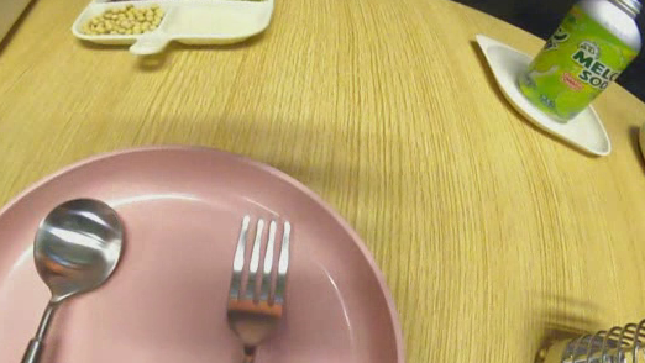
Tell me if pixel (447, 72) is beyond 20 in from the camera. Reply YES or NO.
NO.
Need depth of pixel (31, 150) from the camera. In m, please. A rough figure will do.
0.21 m.
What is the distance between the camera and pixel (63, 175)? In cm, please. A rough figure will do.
16 cm.
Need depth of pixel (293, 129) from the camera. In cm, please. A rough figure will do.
25 cm.
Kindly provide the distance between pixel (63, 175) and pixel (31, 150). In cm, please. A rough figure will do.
8 cm.
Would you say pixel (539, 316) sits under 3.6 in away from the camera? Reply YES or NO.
NO.
